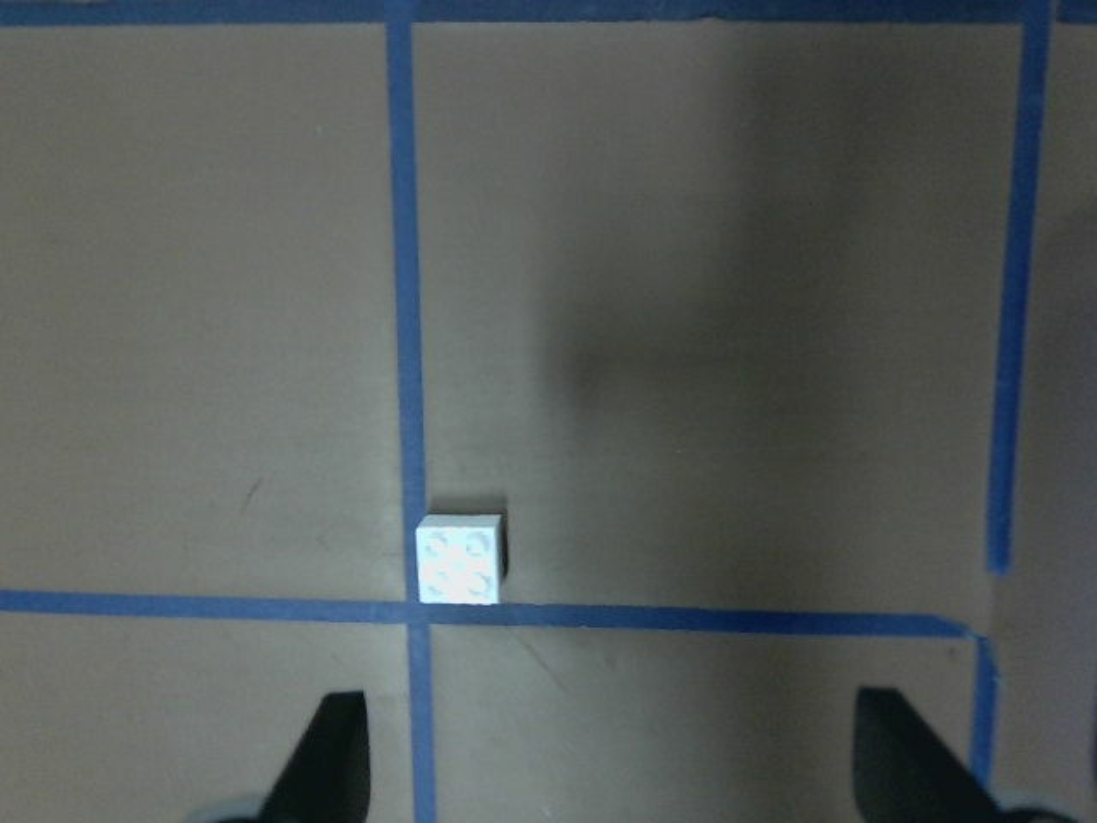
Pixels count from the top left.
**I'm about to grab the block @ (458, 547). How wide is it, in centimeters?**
3.5

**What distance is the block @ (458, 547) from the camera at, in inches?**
12.8

